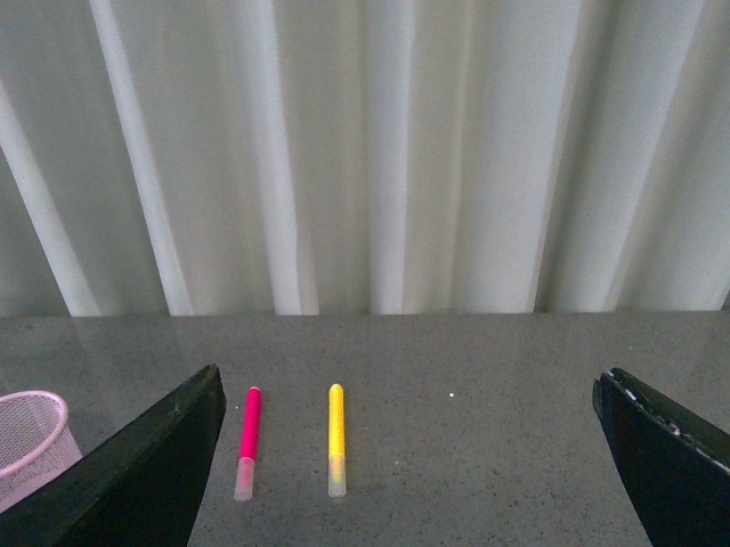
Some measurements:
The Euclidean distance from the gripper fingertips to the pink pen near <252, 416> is 403 millimetres.
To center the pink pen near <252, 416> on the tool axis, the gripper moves 125 millimetres left and 285 millimetres down.
